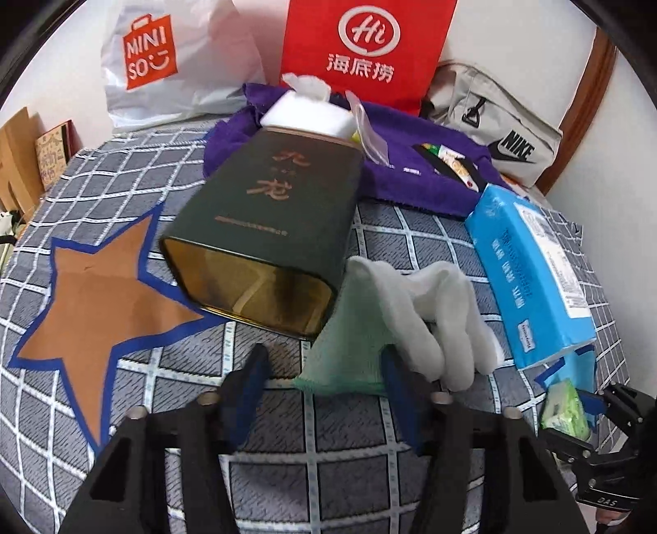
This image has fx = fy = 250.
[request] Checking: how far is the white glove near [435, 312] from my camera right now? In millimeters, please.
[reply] 121 millimeters
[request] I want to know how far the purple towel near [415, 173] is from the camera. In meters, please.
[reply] 0.20 meters
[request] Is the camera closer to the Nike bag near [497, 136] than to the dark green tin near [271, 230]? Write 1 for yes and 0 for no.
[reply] 0
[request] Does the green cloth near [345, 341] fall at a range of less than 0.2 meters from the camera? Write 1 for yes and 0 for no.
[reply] 1
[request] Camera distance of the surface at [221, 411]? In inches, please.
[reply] 3 inches
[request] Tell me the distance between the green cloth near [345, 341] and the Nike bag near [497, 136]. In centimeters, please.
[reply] 45 centimeters
